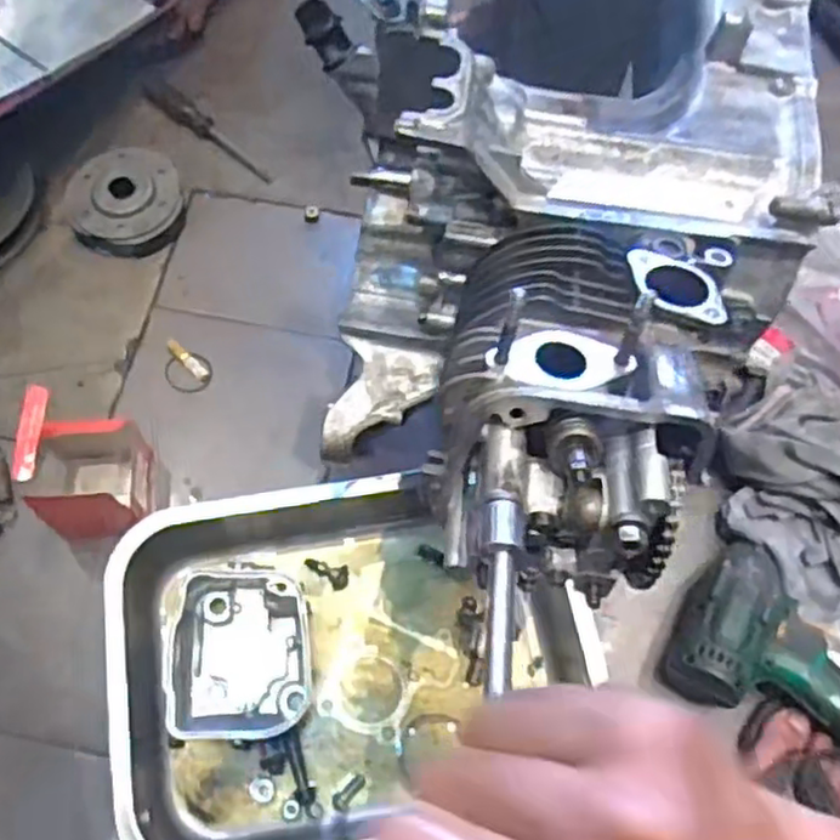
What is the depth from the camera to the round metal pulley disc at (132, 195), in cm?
80.7
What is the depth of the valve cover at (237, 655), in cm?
62.7
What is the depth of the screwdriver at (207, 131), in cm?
84.9
